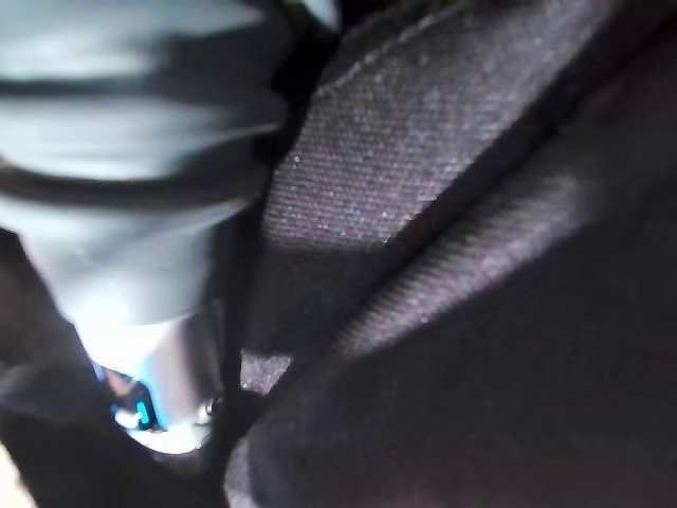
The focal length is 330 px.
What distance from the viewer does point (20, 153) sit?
68 mm

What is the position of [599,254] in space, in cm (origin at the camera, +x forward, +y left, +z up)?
(8.5, -7.0, 0.4)

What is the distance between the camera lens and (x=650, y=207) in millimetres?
94

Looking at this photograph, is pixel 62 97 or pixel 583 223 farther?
pixel 583 223

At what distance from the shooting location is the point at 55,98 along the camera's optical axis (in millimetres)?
62

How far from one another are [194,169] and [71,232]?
3.0 cm

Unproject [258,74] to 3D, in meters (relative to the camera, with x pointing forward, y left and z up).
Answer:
(0.070, 0.013, 0.041)

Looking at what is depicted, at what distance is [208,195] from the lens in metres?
0.07

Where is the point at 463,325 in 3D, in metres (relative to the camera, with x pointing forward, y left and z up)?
(0.086, -0.036, -0.014)

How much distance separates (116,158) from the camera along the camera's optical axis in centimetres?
6.8

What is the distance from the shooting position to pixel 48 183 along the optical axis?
0.07 meters

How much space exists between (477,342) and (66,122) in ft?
0.33

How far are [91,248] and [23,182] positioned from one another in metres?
0.02

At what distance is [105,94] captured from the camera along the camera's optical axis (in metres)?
0.06

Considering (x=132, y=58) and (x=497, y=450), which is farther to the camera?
(x=497, y=450)

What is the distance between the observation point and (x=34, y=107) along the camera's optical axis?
0.06 meters

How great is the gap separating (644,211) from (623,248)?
0.02 meters

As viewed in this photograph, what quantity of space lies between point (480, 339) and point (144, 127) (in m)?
0.09

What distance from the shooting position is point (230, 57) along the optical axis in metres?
0.07
